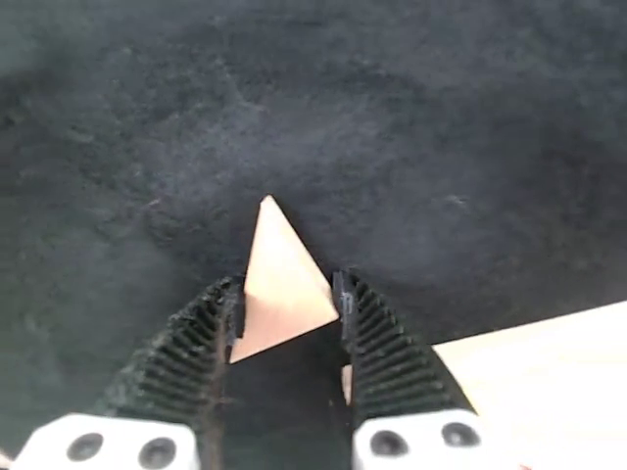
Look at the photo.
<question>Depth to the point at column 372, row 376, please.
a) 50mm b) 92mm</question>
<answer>b)</answer>
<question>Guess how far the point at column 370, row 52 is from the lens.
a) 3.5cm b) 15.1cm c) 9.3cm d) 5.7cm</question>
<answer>c)</answer>
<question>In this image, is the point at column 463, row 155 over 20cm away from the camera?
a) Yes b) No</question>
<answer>b)</answer>
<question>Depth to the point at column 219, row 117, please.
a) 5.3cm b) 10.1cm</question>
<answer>b)</answer>
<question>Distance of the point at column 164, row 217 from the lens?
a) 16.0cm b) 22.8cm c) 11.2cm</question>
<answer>c)</answer>
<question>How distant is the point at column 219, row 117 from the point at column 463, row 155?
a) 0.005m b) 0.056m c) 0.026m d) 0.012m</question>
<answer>b)</answer>
